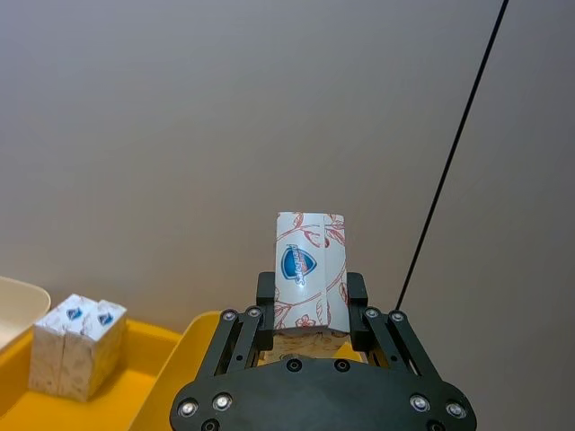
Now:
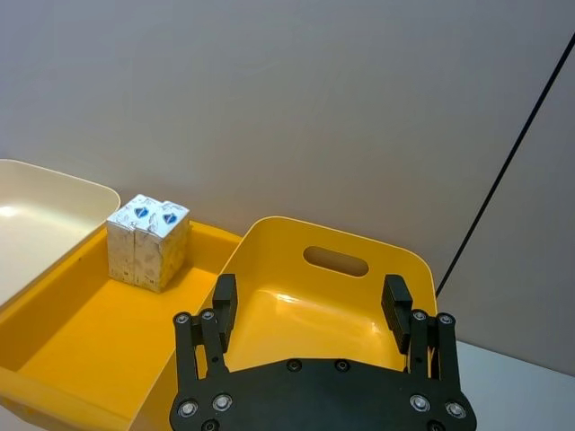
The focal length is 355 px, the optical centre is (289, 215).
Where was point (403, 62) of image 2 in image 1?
[323, 177]
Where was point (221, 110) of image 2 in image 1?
[163, 214]
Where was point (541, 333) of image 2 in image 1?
hidden
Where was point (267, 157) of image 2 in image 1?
[206, 256]
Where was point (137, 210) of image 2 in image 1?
[69, 312]
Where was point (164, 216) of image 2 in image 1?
[100, 317]
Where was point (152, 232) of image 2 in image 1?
[85, 335]
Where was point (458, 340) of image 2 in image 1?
hidden
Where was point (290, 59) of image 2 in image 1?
[227, 172]
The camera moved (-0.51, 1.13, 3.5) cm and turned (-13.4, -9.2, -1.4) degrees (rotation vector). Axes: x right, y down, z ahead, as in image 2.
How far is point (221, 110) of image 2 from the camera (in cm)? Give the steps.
Match in image 1: (163, 214)
Lens distortion: small
Without the rotation = (163, 214) rotated by (13.4, 9.2, 1.4) degrees = (223, 129)
Shift in y = 129 - 110 = 19 px
Pixels from centre = 129 - 215 = -86 px
Depth = (focal length * move down - pixels from centre * move ahead) / shift = (355 * 1.13 - (-86) * 3.5) / 19 = (401.15 - (-301)) / 19 = 702.15 / 19 = 37.0 cm
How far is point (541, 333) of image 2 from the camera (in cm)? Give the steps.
Match in image 1: hidden, so can't triangulate
Estimated depth: about 41.0 cm
